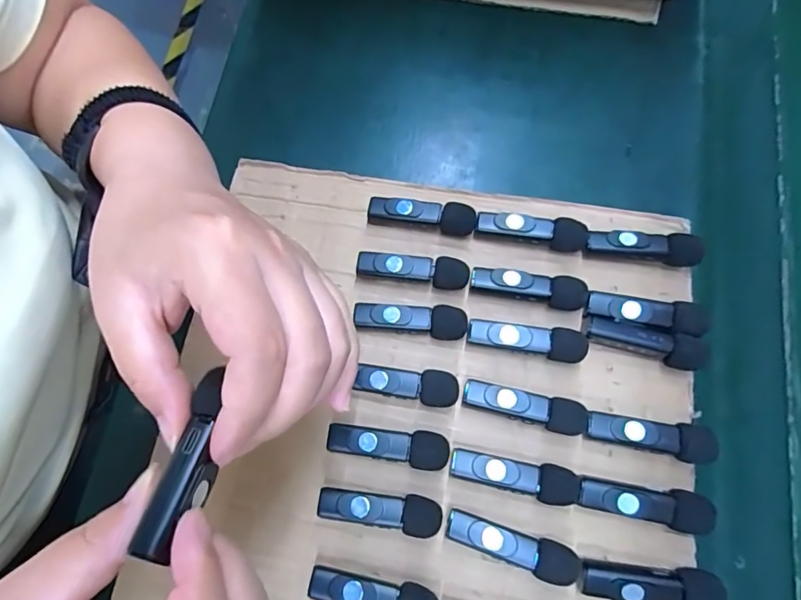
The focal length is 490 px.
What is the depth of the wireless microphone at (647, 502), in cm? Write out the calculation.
Edges: (579, 485), (716, 519)
Actual span across the line of sight ≈ 7.2 cm
Span in pixels = √((716 − 579)² + (519 − 485)²) = 141 px
Depth = focal length × actual span / span in pixels = 490 × 7.2 / 141 = 25.0 cm
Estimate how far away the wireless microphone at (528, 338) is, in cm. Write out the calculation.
Edges: (468, 325), (587, 350)
Actual span across the line of sight ≈ 6.9 cm
Span in pixels = √((587 − 468)² + (350 − 325)²) = 122 px
Depth = focal length × actual span / span in pixels = 490 × 6.9 / 122 = 27.7 cm
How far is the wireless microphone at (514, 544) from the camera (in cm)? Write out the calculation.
Edges: (447, 520), (580, 573)
Actual span across the line of sight ≈ 7.3 cm
Span in pixels = √((580 − 447)² + (573 − 520)²) = 143 px
Depth = focal length × actual span / span in pixels = 490 × 7.3 / 143 = 25.0 cm
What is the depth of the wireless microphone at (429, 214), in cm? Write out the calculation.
Edges: (368, 207), (477, 222)
Actual span across the line of sight ≈ 6.9 cm
Span in pixels = √((477 − 368)² + (222 − 207)²) = 110 px
Depth = focal length × actual span / span in pixels = 490 × 6.9 / 110 = 30.7 cm
